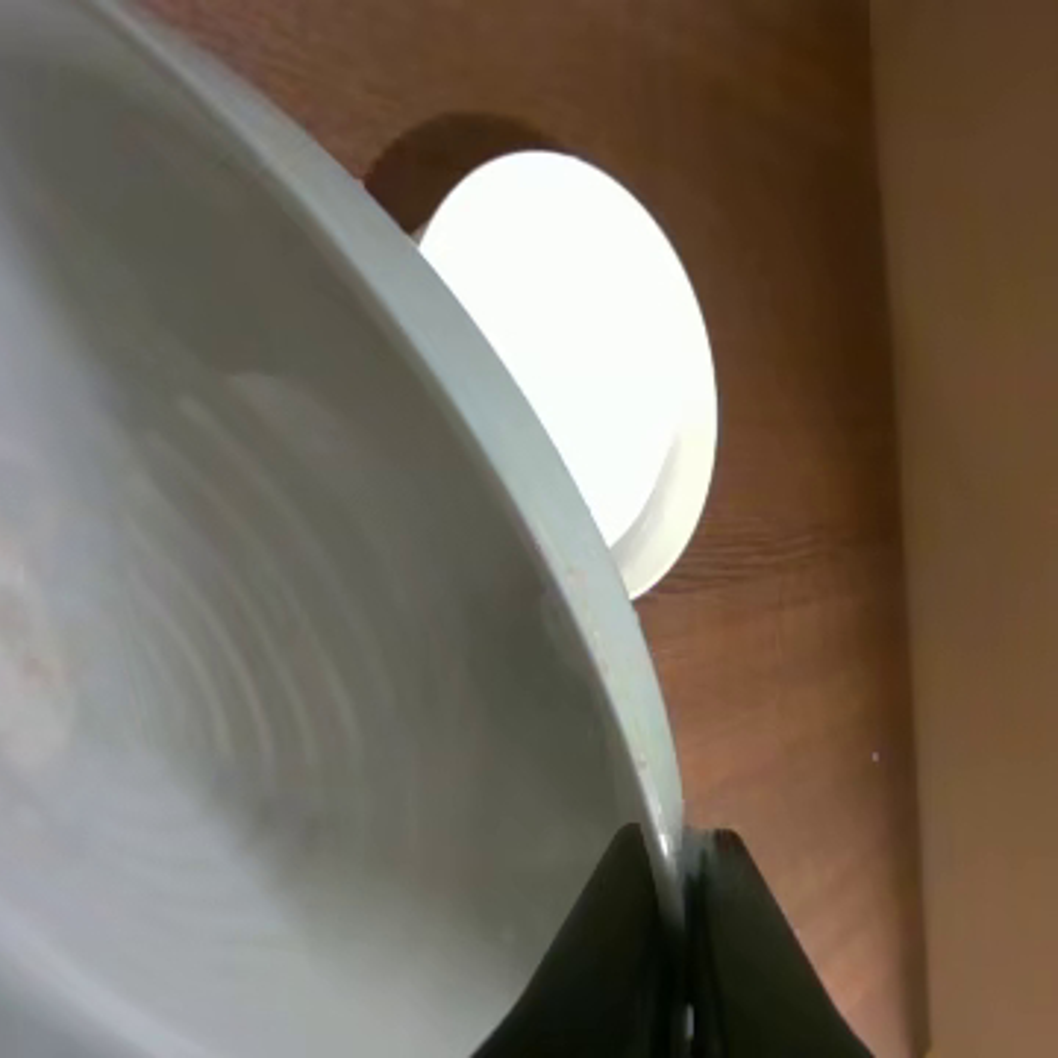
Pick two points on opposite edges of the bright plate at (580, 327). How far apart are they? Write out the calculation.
Physical size ≈ 18.2 cm
Edge pixels: (492, 160), (704, 510)
Apparent size = sqrt((704 - 492)^2 + (510 - 160)^2) = 409 px
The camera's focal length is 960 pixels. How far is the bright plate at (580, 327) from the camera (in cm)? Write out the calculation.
Distance = focal length * physical size / apparent size = 960 * 18.2 / 409 = 42.7 cm
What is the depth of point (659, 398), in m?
0.456
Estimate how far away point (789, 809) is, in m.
0.550
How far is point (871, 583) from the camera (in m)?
0.646
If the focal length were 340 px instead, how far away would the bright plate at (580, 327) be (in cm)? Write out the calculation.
Distance = focal length * physical size / apparent size = 340 * 18.2 / 409 = 15.1 cm
